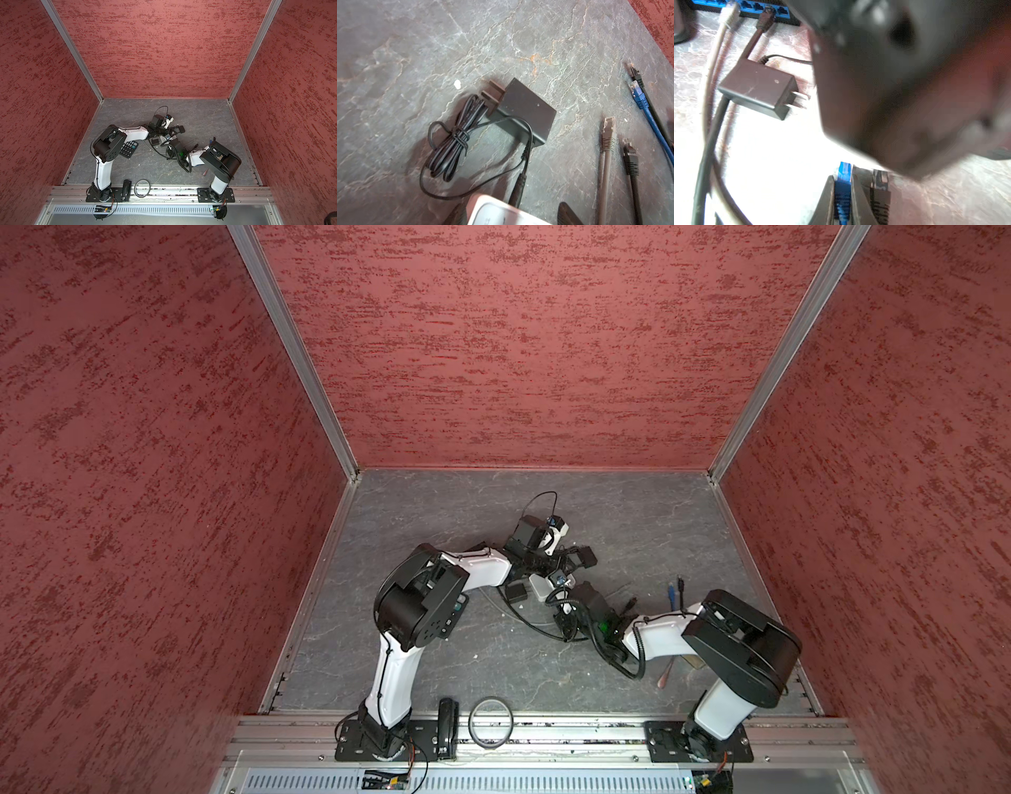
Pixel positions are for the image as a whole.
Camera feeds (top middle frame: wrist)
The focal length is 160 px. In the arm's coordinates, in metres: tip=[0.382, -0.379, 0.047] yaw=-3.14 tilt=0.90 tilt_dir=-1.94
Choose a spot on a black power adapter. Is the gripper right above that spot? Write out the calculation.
Black power adapter: pixel (523, 109)
Going straight down, the gripper lands at: (511, 213)
Error right in the image ~ 0.016 m
Error up in the image ~ 0.069 m
Image right, in the arm's axes = (cos(yaw), sin(yaw)) = (cos(-3.14), sin(-3.14)) = (-1.000, -0.002)
Image up, in the arm's axes = (-sin(yaw), cos(yaw)) = (0.002, -1.000)
Move = error right * image right + error up * image up = 0.016 * (-1.000, -0.002) + 0.069 * (0.002, -1.000) = (-0.016, -0.069) m
Goal = tip + move = (0.382, -0.379) + (-0.016, -0.069) = (0.366, -0.448) m
Length of the move = sqrt((-0.016)**2 + (-0.069)**2) = 0.071 m
Lined up (within 0.02 m)? 0.071 >= 0.02, so no
